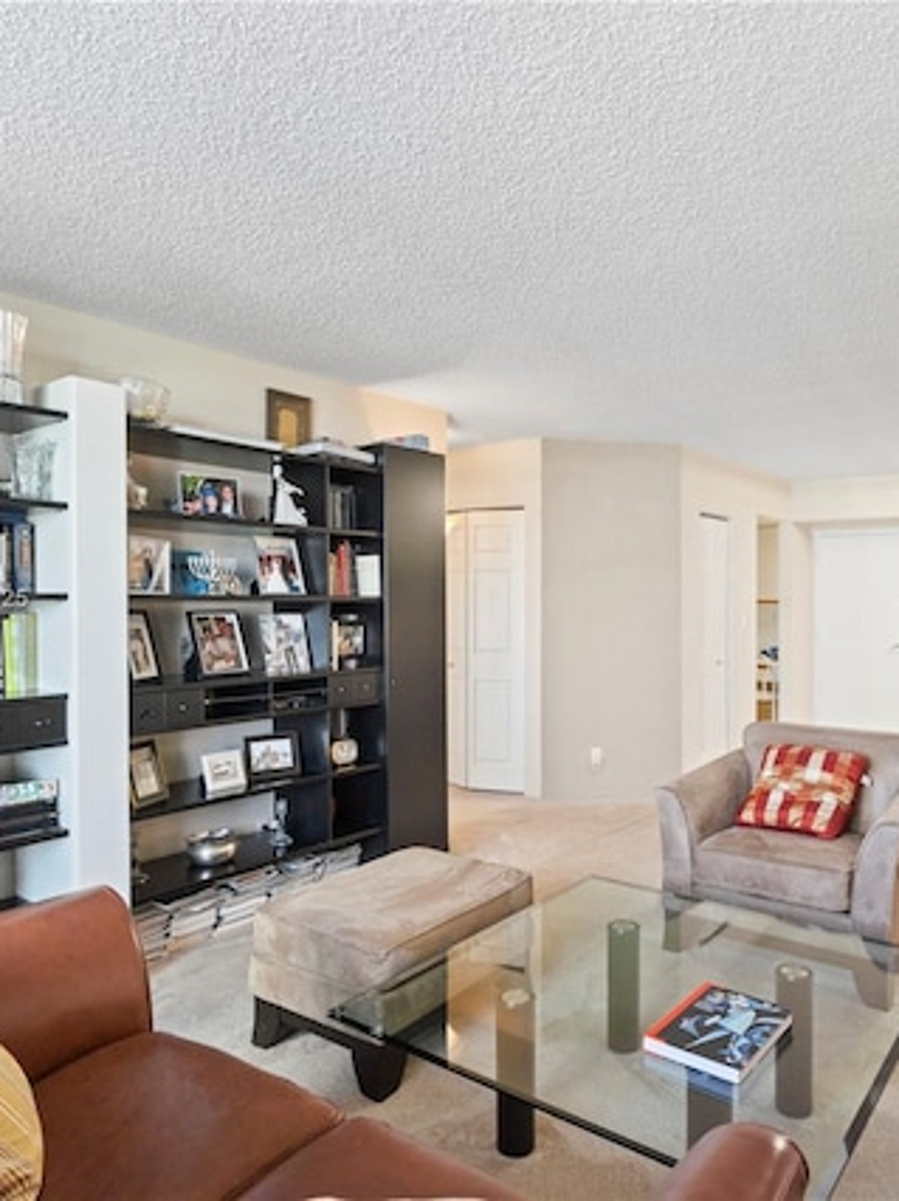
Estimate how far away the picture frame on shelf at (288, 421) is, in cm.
393.0
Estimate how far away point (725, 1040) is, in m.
1.84
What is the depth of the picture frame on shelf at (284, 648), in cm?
371.9
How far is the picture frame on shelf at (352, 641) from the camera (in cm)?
402.3
